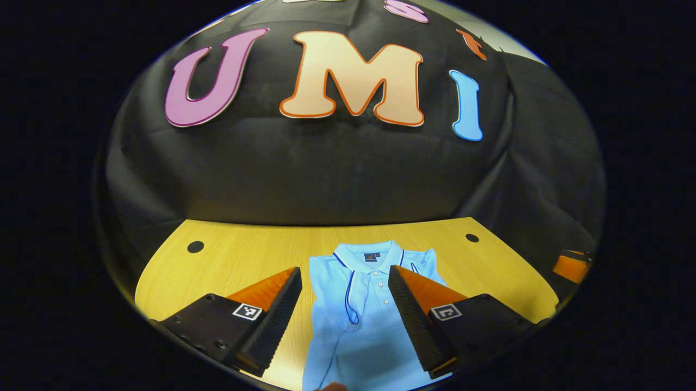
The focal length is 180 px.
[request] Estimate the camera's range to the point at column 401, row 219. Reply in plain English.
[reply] It's 52.3 cm away.
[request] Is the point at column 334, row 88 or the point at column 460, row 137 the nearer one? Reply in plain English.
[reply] That's the point at column 334, row 88.
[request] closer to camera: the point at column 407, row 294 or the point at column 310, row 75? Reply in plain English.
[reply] Should be the point at column 407, row 294.
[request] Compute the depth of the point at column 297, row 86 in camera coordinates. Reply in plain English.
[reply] 27.1 cm or so.
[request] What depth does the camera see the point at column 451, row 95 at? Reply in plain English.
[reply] Its depth is about 33.9 cm.
